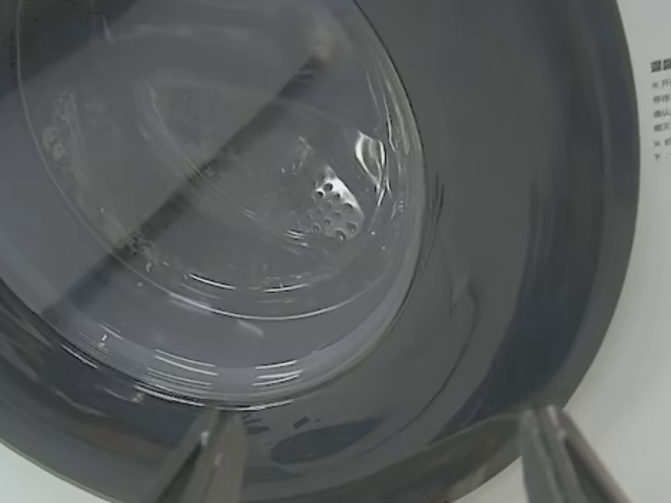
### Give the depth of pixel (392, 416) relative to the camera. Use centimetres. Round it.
The depth is 42 cm.

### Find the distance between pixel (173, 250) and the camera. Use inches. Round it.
Somewhere near 19 in.

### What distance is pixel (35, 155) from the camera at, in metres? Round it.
That's 0.48 m.

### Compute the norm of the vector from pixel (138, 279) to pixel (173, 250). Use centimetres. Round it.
Straight line: 4 cm.

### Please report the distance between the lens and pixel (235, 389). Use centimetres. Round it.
Pixel (235, 389) sits about 49 cm away.

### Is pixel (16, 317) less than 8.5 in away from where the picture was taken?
no

